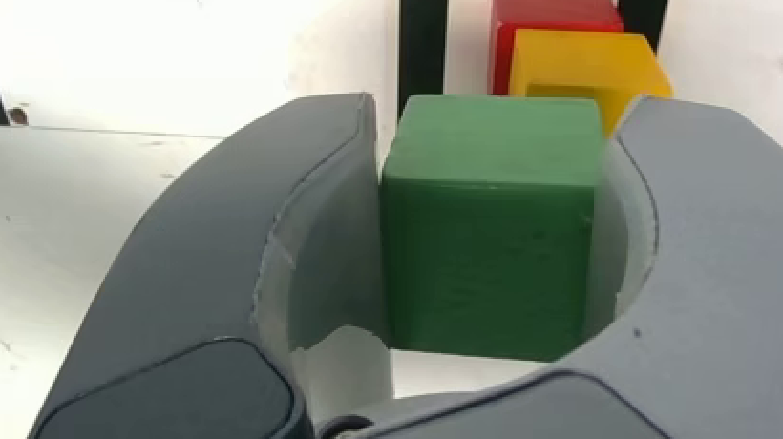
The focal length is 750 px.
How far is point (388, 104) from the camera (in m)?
0.301
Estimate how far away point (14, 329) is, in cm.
39.2
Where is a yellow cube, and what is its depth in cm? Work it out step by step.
Pixel: (606, 69)
Edges: (511, 79), (669, 86)
Size in pixels = sqrt((669 - 511)^2 + (86 - 79)^2) = 158 px
Actual size: about 4.3 cm
Depth = focal length * actual size / size in pixels = 750 * 4.3 / 158 = 20.4 cm
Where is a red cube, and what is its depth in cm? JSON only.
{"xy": [526, 6], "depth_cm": 25.0}
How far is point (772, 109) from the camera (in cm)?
28.8
